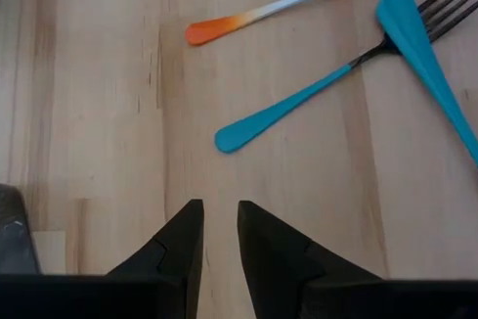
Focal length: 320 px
Q1. Dragging the slim fork seen at (443, 17) to the right in the image: toward the centre or away from the centre?
A1. away from the centre

Q2. In a mirrored copy of this image, which would be further right, the silver fork seen at (204, 31) or the slim fork seen at (443, 17)?
A2. the silver fork

